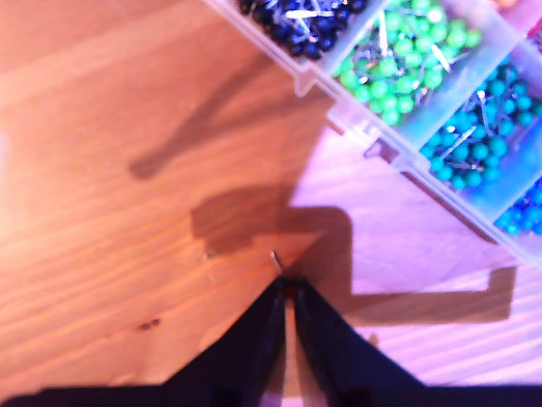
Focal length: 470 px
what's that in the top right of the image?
clear compartment box of pins
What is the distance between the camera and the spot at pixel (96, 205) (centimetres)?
12cm
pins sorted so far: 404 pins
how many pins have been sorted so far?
404 pins
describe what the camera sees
A dark gripper is over a wooden surface, with a clear divided box of colorful ball-head pins at the upper right.
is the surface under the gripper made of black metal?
No, the surface is brown wood.
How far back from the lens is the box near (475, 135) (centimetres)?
11cm
